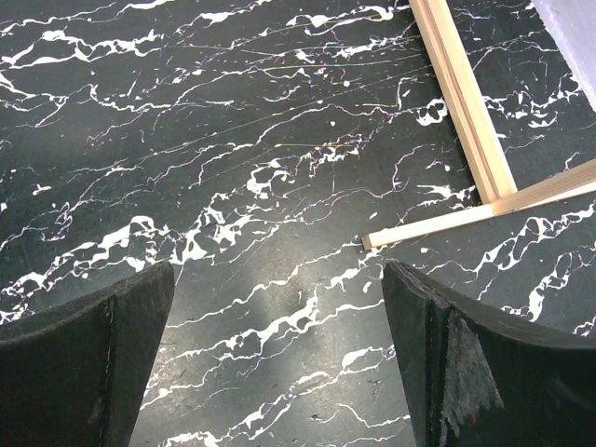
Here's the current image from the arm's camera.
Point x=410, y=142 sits 0.376 m from the camera.
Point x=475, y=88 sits 0.356 m from the camera.
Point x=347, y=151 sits 0.368 m from the camera.
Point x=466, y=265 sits 0.356 m from the camera.
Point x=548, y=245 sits 0.368 m from the camera.
